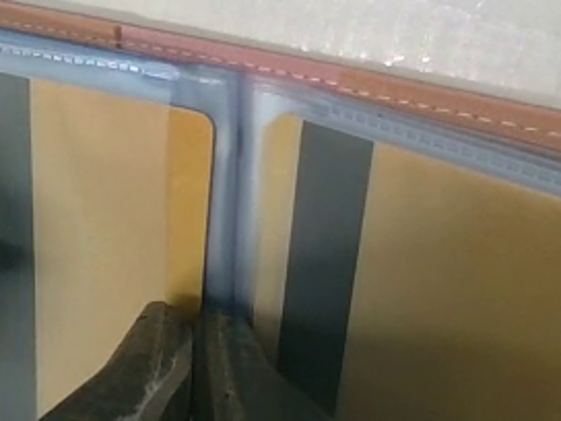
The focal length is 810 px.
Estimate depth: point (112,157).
Approximately 14.2 cm.
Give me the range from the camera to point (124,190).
Approximately 14.3 cm.
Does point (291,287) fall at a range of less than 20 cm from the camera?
Yes.
